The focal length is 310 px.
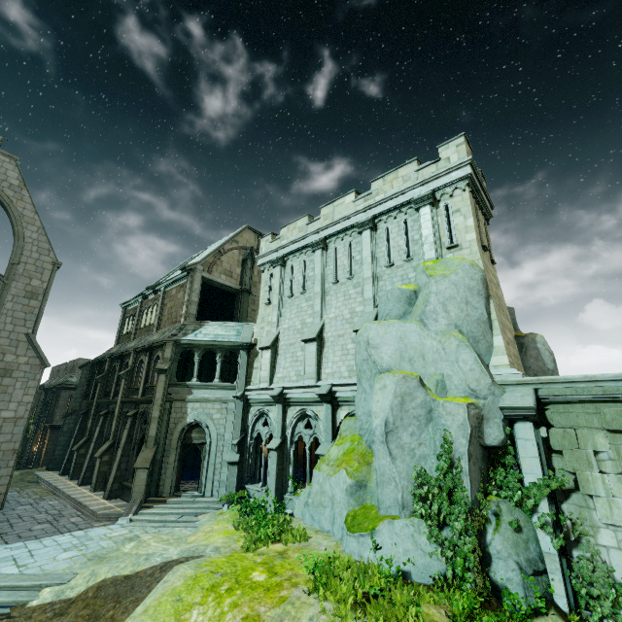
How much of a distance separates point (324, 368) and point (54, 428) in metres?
37.6

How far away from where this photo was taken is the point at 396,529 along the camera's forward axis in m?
8.72

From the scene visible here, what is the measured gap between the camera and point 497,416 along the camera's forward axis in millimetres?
9438

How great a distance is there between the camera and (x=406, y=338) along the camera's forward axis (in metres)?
11.4

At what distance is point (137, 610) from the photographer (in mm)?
7691

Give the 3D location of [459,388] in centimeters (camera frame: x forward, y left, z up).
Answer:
(984, -469, -244)

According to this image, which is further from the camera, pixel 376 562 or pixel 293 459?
pixel 293 459

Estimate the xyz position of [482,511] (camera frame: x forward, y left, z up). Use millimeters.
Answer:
(8438, -4654, -5445)

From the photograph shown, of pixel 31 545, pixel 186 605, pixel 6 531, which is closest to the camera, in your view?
pixel 186 605

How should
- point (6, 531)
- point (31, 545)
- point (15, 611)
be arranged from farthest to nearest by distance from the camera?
point (6, 531) → point (31, 545) → point (15, 611)

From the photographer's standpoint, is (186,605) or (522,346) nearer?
(186,605)

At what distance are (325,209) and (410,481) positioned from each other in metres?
14.9

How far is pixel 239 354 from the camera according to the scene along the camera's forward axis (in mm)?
19094

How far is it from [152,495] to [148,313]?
48.1ft

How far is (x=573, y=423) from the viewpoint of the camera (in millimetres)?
8820

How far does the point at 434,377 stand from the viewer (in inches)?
404

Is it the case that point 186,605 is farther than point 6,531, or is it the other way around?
point 6,531

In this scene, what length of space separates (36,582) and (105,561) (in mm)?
2007

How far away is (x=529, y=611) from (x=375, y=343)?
25.5ft

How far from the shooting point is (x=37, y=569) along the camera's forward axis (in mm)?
10336

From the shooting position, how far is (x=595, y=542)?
7977mm

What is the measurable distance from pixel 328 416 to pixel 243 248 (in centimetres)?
1712

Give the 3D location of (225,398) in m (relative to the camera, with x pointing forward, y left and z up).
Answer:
(18.61, 5.09, -5.26)
